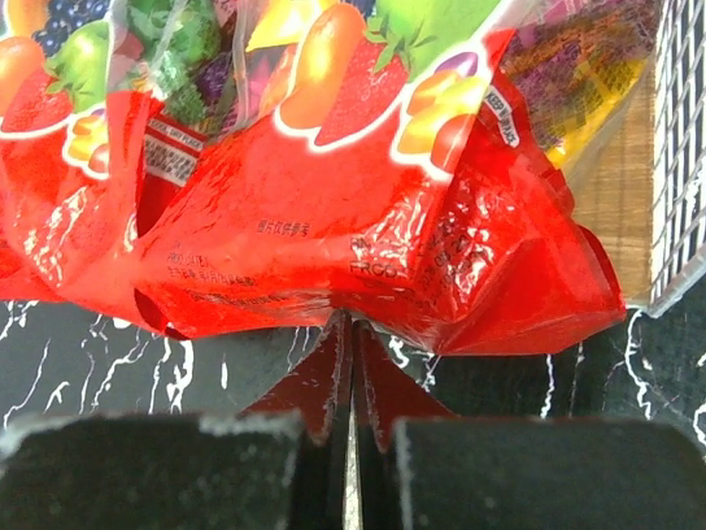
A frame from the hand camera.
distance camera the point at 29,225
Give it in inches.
Approx. 7.0 in.
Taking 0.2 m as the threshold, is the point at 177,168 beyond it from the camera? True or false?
False.
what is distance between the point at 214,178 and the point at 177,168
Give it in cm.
Approx. 3.9 cm.
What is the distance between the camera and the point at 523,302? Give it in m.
Approx. 0.109 m.
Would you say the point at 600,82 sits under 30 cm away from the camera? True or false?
True.
